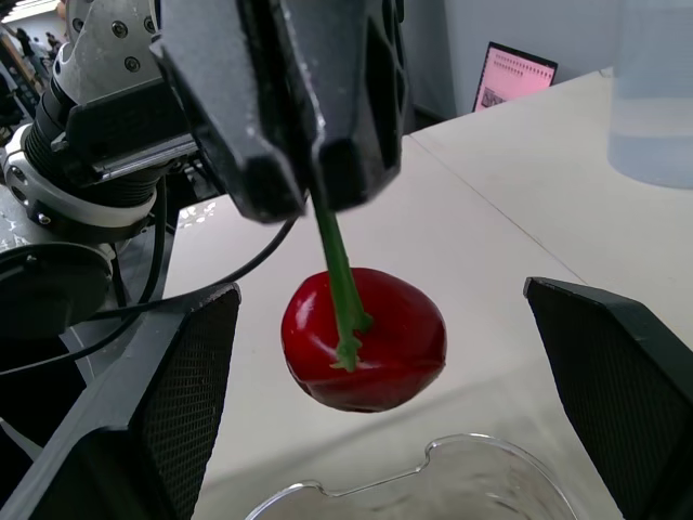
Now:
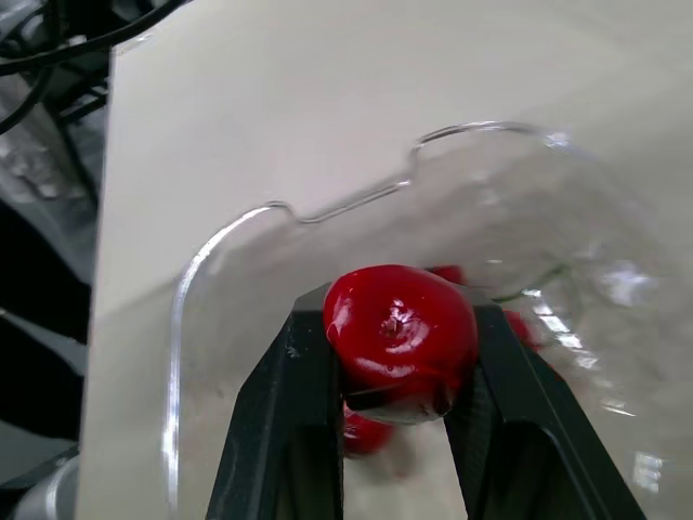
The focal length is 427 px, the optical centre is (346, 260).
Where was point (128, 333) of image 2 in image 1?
out of view
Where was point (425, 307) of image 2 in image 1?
on the gripper
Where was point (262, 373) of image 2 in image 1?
on the gripper
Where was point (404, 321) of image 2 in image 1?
moved
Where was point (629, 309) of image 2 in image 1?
out of view
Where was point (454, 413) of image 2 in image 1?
on the gripper
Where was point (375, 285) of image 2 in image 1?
on the gripper
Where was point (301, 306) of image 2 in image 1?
on the gripper
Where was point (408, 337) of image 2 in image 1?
moved
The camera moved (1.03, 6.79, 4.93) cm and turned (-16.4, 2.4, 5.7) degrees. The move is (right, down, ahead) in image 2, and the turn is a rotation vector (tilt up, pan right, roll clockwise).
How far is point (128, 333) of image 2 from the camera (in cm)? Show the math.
Match in image 1: out of view, so can't triangulate
Depth by eye ≈ 23.8 cm
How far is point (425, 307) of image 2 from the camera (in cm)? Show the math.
Match in image 1: it moves with the camera, so can't triangulate
Depth by eye ≈ 6.7 cm
